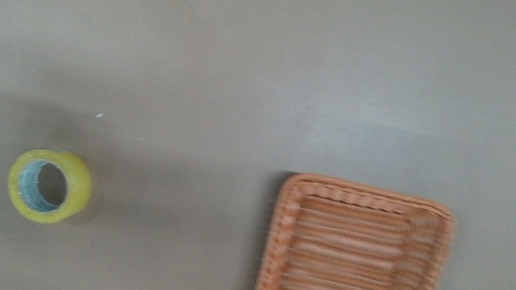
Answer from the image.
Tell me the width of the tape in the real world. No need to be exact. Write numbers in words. twelve centimetres
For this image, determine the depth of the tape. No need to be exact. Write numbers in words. fifty-seven centimetres
